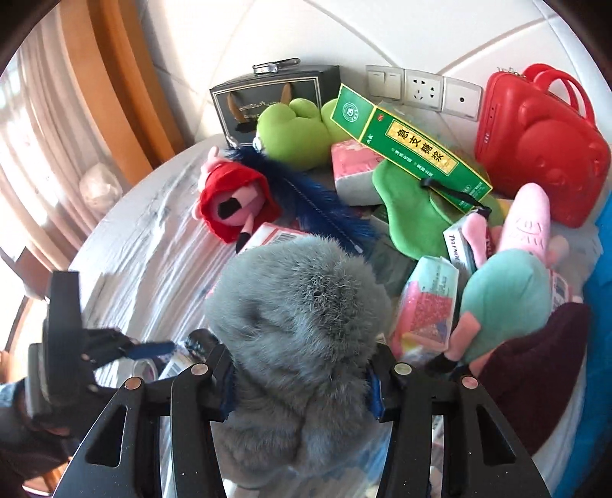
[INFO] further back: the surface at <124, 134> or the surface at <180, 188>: the surface at <124, 134>
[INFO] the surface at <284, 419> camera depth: 0.080 m
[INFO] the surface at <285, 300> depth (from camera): 0.087 m
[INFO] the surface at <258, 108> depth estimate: 0.424 m
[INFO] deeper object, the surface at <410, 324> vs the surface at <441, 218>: the surface at <441, 218>
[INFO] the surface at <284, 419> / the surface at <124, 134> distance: 0.970 m
